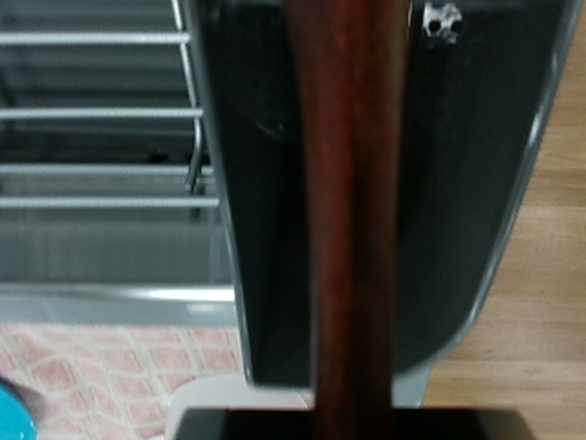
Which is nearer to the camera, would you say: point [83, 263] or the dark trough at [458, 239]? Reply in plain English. Point [83, 263] and the dark trough at [458, 239] differ in depth, and the closer of them is the dark trough at [458, 239].
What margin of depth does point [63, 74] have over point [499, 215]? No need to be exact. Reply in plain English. Measured from the camera, point [63, 74] sits behind point [499, 215] by 121 mm.
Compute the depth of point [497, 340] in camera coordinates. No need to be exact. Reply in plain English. In this image, the depth of point [497, 340] is roughly 408 mm.
